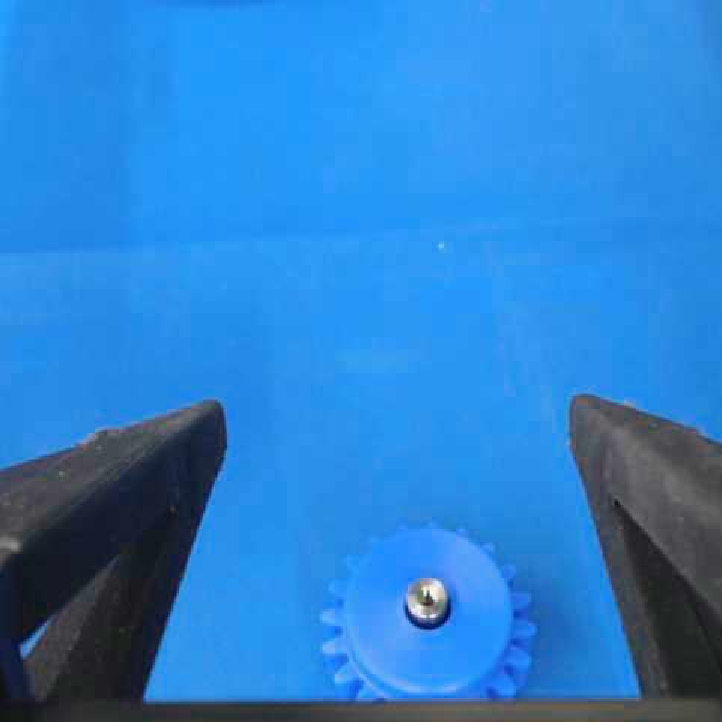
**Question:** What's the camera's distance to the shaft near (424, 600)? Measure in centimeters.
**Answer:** It's 27.6 cm away.

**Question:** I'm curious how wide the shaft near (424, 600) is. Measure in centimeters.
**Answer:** About 1.2 cm, judging by the image.

